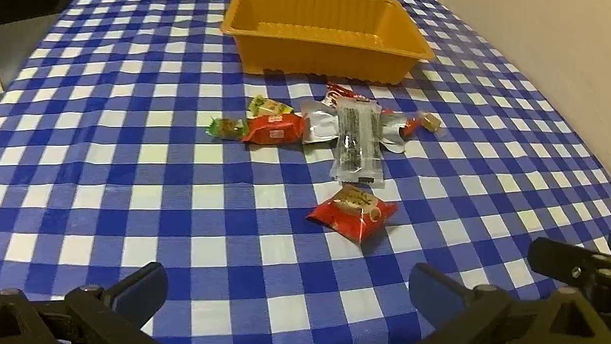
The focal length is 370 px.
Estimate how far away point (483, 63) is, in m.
0.598
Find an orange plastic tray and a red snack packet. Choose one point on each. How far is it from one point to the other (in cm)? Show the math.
Orange plastic tray: pixel (297, 44), depth ≈ 43.0 cm
Red snack packet: pixel (352, 212), depth ≈ 29.1 cm
Gap across the image ≈ 19.3 cm
Depth gap = 43.0 - 29.1 = 13.9 cm
Total distance = √(gap across the image² + depth gap²) = √(19.3² + 13.9²) = 23.8 cm
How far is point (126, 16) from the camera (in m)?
0.555
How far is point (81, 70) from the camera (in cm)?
42.8
